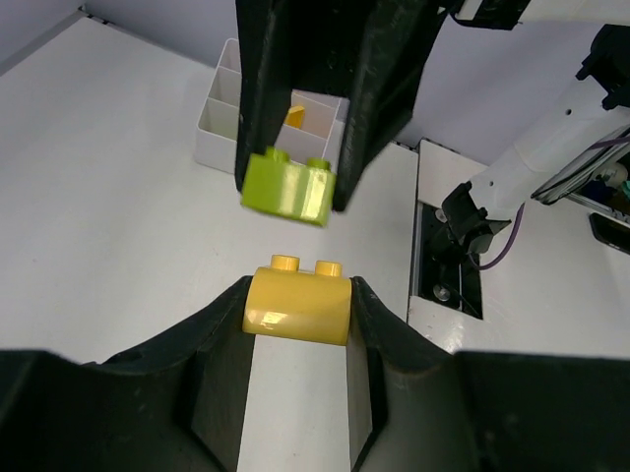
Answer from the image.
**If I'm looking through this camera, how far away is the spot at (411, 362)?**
71 mm

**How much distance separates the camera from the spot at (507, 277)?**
672 mm

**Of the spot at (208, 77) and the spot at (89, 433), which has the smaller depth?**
The spot at (89, 433)

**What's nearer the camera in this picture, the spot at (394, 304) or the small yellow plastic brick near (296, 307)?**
The small yellow plastic brick near (296, 307)

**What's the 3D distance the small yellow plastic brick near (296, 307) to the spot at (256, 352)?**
374 mm

